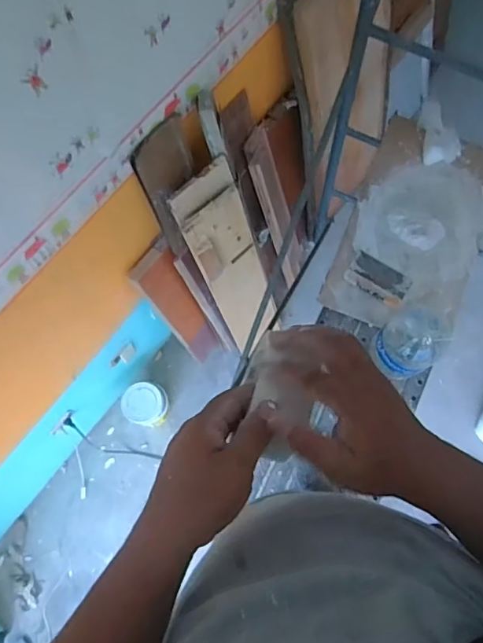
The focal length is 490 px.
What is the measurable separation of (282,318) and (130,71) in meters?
1.261

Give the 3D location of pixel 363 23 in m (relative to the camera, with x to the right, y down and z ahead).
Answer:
(0.318, -0.771, 1.271)

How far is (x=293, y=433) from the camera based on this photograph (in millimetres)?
343

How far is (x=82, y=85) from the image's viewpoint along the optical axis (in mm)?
1059

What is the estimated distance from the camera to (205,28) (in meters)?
1.258

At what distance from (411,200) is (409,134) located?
0.789 feet

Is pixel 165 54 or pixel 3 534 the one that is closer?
pixel 165 54

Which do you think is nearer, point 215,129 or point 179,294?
point 215,129

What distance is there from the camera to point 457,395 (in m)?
2.070

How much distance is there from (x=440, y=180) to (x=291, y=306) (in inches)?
33.48

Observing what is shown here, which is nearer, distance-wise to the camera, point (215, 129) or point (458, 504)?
point (458, 504)

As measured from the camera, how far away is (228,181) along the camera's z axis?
1.539 meters

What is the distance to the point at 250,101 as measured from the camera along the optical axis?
5.198 ft

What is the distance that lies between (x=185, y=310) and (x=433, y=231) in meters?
0.931

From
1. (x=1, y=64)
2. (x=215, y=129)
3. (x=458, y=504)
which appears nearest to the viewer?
(x=458, y=504)

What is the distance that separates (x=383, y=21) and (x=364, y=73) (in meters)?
0.197

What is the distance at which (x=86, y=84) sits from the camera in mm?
1064

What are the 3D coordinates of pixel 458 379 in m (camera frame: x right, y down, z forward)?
(0.959, 0.254, 2.074)

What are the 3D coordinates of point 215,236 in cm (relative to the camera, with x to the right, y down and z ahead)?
(-7.5, -26.8, 157.7)

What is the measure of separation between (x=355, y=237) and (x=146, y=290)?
2.368ft

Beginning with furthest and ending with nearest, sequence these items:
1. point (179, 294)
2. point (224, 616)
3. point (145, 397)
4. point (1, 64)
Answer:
point (145, 397)
point (179, 294)
point (1, 64)
point (224, 616)

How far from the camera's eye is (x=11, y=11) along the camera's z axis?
0.853 meters

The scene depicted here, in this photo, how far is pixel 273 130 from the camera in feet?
5.709
